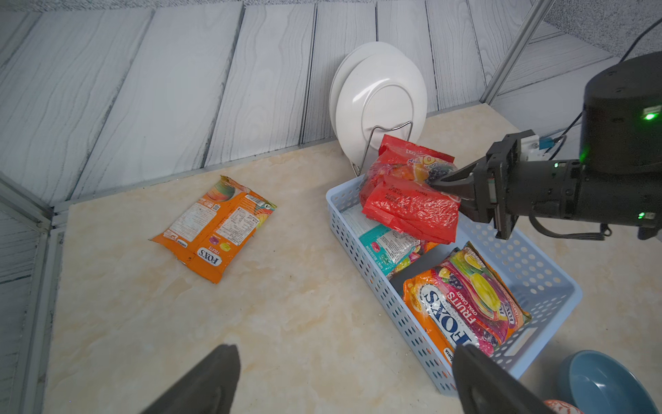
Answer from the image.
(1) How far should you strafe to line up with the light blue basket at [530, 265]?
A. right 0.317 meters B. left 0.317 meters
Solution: A.
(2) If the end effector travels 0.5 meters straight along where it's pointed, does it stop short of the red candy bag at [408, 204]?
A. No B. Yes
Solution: A.
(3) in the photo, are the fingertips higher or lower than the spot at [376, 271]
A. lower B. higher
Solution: A.
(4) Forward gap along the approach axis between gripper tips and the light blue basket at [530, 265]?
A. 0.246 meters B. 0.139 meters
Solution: A.
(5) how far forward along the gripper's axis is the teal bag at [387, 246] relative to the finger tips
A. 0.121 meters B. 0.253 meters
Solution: B.
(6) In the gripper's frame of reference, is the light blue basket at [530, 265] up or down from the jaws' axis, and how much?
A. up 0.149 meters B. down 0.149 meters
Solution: B.
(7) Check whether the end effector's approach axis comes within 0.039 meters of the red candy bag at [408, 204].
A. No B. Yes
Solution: A.
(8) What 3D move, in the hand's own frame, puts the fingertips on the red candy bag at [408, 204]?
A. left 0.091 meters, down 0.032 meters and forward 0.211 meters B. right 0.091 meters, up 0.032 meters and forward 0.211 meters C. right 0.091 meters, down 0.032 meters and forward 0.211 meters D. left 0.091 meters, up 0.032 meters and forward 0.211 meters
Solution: C.
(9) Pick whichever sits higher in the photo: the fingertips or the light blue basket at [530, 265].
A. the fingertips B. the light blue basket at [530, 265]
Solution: B.
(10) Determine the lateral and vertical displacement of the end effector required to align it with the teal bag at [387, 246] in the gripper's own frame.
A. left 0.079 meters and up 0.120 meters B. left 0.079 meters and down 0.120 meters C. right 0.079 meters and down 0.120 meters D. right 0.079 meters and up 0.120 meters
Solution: C.
